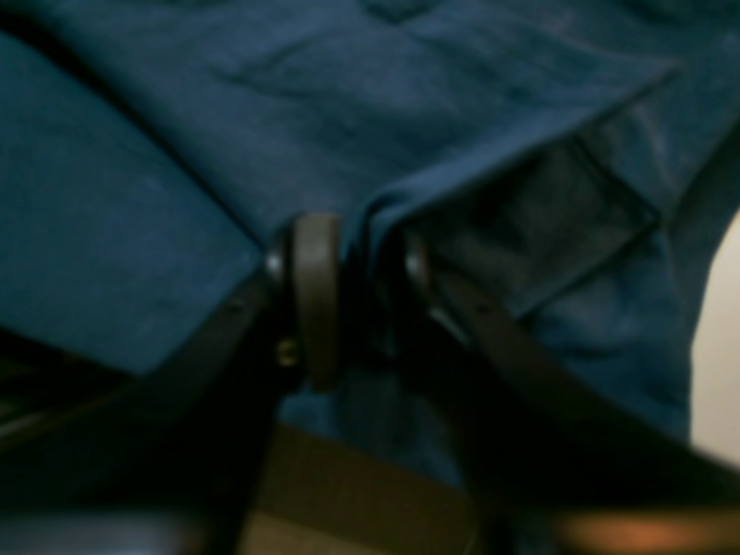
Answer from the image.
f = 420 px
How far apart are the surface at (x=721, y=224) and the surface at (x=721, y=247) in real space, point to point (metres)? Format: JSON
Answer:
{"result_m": 0.008}
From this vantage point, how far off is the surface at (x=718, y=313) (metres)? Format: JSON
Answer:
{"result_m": 0.142}
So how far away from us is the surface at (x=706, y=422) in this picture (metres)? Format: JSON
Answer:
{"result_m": 0.142}
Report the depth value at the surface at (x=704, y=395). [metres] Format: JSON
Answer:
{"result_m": 0.142}
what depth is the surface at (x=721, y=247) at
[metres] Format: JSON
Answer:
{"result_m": 0.139}
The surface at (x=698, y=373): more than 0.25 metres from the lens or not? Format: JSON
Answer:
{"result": false}
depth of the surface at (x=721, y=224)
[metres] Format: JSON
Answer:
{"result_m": 0.136}
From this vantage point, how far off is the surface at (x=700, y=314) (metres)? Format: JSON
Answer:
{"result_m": 0.140}
